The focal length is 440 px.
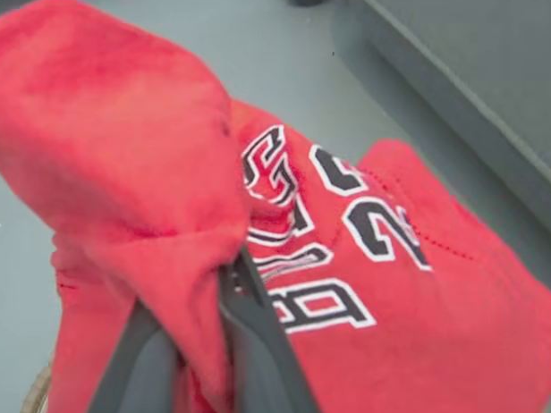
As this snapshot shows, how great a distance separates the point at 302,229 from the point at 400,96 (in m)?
0.52

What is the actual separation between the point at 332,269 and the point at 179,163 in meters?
0.04

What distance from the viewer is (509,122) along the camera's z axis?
419mm

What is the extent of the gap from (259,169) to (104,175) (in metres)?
0.05

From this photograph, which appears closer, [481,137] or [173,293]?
[173,293]

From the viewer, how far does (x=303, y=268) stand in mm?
97

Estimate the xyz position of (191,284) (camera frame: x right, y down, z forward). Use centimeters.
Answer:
(-1.4, 1.4, 7.5)

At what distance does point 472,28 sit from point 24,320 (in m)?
0.50

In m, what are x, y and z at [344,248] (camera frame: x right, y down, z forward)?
(0.015, 0.009, 0.101)

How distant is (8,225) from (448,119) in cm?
49.5

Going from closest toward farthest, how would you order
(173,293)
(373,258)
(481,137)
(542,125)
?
(173,293) < (373,258) < (542,125) < (481,137)

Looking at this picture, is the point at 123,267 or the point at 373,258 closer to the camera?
the point at 123,267

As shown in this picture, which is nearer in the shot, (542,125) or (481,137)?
(542,125)

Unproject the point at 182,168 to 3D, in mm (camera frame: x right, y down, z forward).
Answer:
(-18, -8, 85)

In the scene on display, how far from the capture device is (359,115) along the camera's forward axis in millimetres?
565

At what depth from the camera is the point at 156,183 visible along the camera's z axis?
0.08 meters

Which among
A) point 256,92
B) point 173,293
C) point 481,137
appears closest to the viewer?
point 173,293

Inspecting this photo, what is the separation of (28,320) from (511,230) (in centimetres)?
51.8

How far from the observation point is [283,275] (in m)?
0.10

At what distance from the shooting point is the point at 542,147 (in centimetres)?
40.3

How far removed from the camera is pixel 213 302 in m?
0.08

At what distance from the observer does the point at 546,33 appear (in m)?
0.36

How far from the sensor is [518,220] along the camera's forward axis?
0.52 meters
